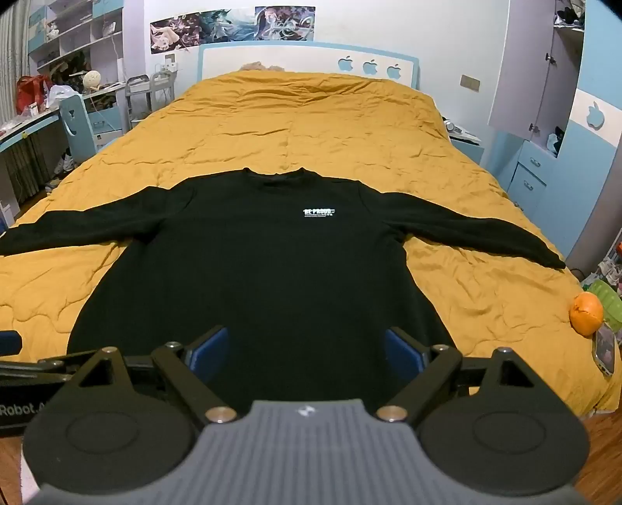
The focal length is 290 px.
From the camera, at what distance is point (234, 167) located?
872 millimetres

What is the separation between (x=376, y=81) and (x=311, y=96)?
1.594ft

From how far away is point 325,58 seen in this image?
167.9 centimetres

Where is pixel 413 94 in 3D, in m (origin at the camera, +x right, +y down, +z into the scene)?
(0.698, -1.091, 1.614)

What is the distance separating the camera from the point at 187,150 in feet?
3.223

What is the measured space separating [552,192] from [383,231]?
158.1cm

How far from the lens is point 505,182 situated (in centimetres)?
179.1

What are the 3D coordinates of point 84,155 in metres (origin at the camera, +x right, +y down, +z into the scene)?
(-1.218, -0.567, 1.167)

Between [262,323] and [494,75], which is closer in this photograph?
[262,323]

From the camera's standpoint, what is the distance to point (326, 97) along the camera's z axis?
5.135 feet

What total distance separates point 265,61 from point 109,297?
77.24 inches

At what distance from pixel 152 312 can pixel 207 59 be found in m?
2.070

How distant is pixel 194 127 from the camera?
1.185 m

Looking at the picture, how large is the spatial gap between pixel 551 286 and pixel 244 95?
5.564 ft

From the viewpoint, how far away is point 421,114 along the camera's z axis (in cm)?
150.4

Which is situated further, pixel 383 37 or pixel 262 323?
pixel 383 37

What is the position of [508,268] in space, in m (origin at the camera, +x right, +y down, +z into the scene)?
(0.461, 0.022, 0.555)

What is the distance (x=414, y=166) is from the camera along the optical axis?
0.968m

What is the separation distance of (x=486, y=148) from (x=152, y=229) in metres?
2.476

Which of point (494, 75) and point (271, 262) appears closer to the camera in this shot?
point (271, 262)

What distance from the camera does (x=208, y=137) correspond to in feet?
3.580

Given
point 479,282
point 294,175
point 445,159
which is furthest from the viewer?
point 445,159

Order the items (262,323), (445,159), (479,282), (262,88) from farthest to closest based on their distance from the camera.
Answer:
(262,88)
(445,159)
(479,282)
(262,323)
